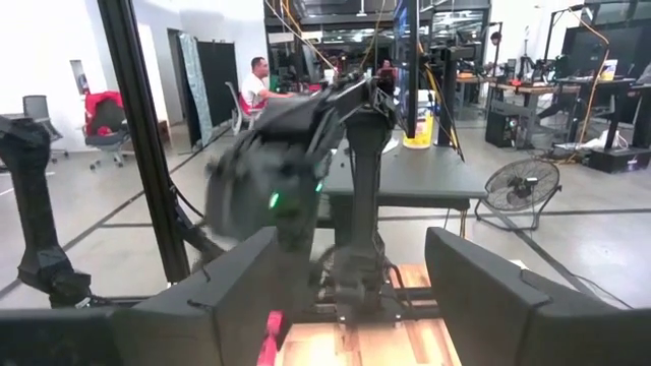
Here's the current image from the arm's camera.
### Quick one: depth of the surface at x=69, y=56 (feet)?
15.4 feet

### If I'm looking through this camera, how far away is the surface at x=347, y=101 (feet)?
1.3 feet

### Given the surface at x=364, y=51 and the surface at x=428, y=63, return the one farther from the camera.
The surface at x=364, y=51

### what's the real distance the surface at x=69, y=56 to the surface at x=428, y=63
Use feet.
18.3 feet

